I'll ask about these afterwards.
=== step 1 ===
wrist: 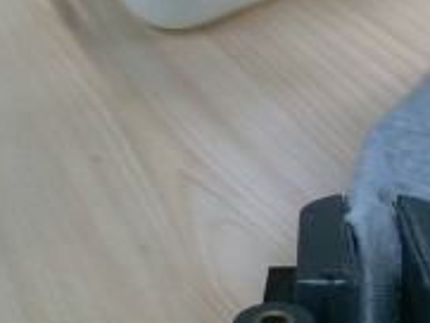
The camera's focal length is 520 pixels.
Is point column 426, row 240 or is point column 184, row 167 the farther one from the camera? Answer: point column 184, row 167
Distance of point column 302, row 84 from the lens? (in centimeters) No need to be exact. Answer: 25
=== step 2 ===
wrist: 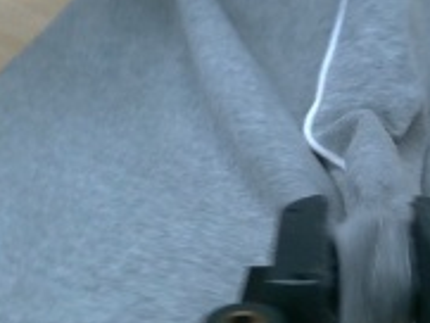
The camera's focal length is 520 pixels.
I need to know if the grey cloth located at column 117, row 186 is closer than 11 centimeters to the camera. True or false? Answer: False
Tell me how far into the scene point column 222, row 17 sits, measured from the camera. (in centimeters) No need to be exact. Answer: 24
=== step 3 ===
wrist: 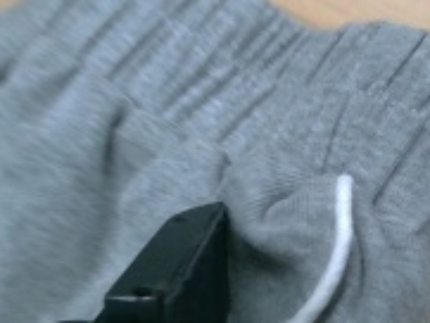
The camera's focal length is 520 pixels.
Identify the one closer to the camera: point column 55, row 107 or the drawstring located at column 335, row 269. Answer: drawstring located at column 335, row 269
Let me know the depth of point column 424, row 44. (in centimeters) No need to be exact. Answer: 12
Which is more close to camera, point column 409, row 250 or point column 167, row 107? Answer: point column 409, row 250
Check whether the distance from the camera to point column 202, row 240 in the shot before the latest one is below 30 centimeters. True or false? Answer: True
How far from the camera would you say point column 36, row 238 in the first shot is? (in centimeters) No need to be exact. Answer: 22
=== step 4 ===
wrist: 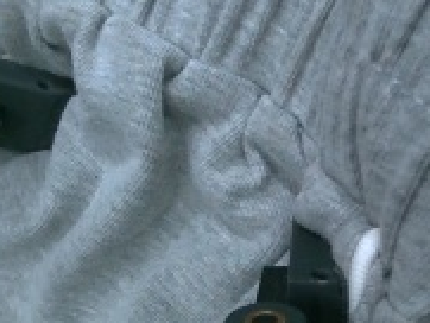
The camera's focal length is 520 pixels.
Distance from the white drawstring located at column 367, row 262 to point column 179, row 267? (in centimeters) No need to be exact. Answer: 5
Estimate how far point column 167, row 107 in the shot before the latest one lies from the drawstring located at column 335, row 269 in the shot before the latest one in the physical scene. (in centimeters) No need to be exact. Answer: 8
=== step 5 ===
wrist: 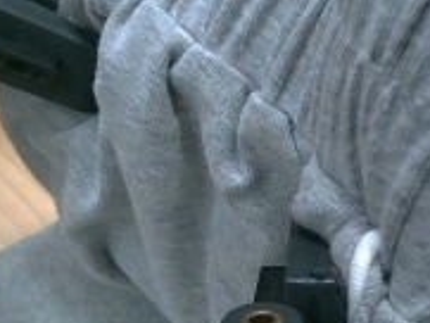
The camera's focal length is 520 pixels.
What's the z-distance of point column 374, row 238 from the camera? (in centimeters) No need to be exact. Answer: 8
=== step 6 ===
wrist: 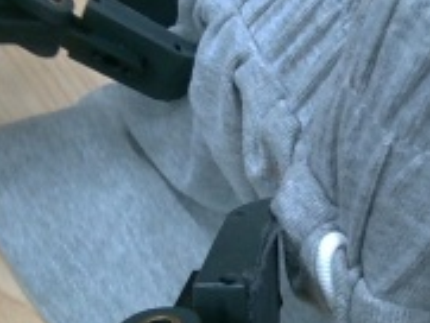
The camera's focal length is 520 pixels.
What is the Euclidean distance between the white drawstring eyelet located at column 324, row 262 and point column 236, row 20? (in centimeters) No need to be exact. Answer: 7
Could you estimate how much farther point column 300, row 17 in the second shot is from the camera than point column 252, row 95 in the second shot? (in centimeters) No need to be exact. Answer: 3
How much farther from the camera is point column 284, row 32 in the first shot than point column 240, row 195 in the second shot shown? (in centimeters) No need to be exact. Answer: 9
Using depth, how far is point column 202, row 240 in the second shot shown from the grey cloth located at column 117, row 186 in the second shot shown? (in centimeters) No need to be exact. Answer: 5
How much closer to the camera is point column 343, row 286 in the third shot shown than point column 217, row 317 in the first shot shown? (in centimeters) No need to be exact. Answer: 9
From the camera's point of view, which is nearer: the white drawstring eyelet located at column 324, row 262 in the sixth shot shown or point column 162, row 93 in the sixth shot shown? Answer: white drawstring eyelet located at column 324, row 262 in the sixth shot shown
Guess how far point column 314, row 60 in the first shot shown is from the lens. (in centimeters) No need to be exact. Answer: 26
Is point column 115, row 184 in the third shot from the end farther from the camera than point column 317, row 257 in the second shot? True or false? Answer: True
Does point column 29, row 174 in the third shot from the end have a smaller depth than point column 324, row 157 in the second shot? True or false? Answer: True
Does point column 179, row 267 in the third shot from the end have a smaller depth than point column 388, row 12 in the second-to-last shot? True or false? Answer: False
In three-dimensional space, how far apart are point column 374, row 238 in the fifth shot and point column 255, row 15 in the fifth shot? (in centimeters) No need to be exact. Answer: 5
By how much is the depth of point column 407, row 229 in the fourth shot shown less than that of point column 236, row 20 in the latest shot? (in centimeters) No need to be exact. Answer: 6
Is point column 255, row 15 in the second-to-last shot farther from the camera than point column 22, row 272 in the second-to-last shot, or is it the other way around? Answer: point column 22, row 272 in the second-to-last shot
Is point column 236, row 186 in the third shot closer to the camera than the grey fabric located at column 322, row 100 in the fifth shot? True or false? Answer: False
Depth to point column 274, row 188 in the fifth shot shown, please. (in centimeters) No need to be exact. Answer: 10
